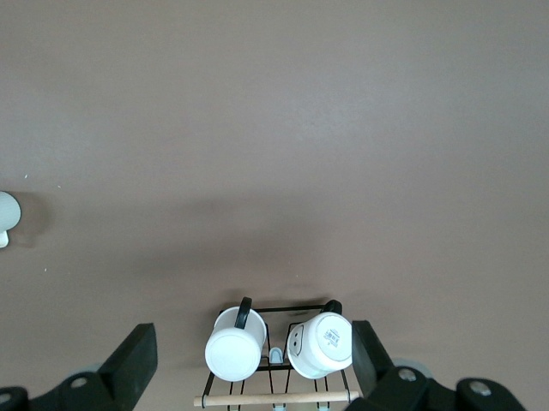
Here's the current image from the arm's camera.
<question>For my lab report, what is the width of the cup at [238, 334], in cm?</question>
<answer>8.0</answer>
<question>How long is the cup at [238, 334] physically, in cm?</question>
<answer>11.3</answer>
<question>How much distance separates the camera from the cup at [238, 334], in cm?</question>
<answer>50.2</answer>
